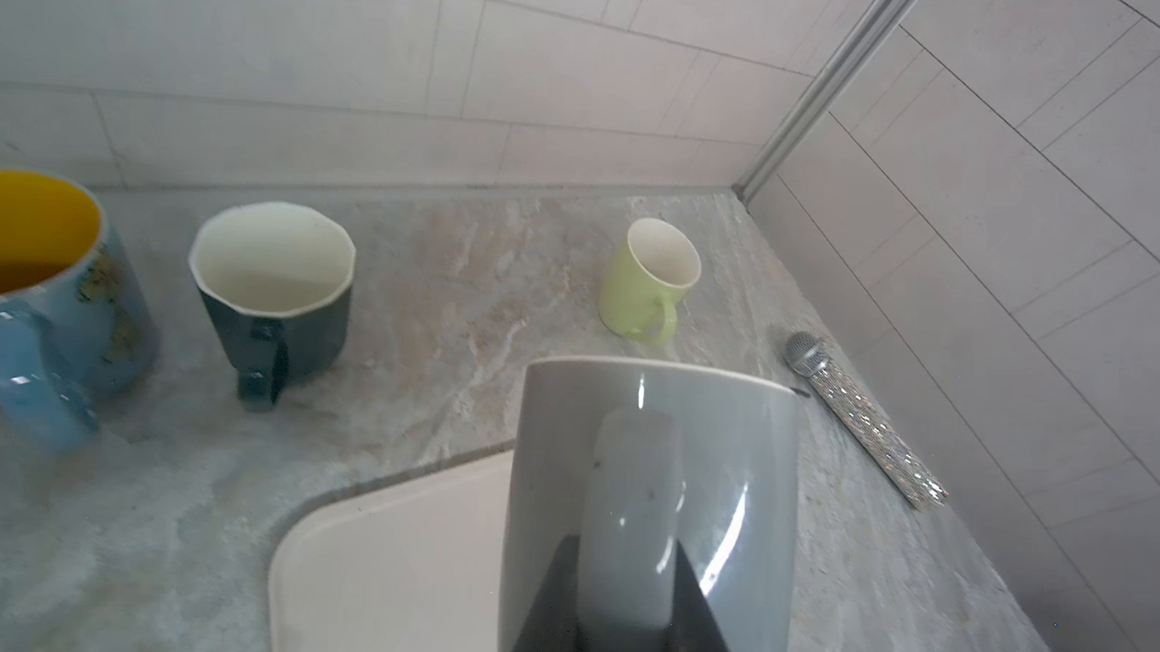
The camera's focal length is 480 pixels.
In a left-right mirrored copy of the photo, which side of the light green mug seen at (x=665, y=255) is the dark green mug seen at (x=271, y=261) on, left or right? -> Right.
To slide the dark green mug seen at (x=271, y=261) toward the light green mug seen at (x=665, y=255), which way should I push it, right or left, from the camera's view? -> Right.
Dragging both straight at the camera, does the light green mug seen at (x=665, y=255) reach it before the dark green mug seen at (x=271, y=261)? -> No.
